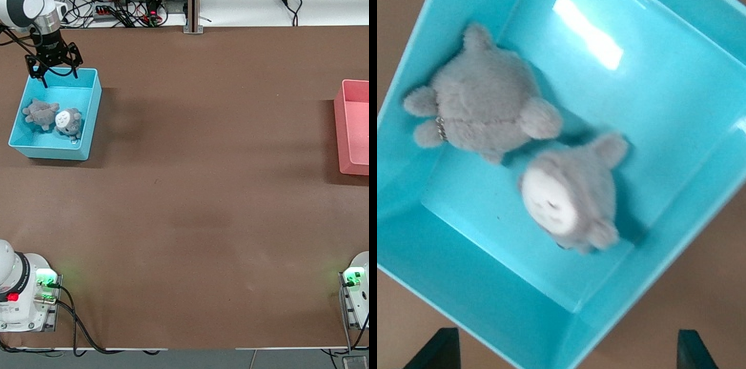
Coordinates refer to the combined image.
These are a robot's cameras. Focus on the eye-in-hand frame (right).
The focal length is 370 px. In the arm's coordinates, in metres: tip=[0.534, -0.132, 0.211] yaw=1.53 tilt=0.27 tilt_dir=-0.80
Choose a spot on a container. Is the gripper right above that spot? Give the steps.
Container: pixel (665, 103)
Spot straight below the gripper: (614, 232)
Error right in the picture ≈ 0.040 m
Error up in the picture ≈ 0.105 m
Picture right, in the arm's axes = (cos(yaw), sin(yaw)) = (cos(1.53), sin(1.53)) = (0.041, 0.999)
Picture up, in the arm's axes = (-sin(yaw), cos(yaw)) = (-0.999, 0.041)
Move = error right · picture right + error up · picture up = 0.040 · (0.041, 0.999) + 0.105 · (-0.999, 0.041) = (-0.103, 0.044) m
Target = tip + move = (0.534, -0.132) + (-0.103, 0.044) = (0.431, -0.088) m
Distance to move = √((-0.103)² + 0.044²) = 0.112 m
Lined up (within 0.02 m)? 0.112 ≥ 0.02, so no
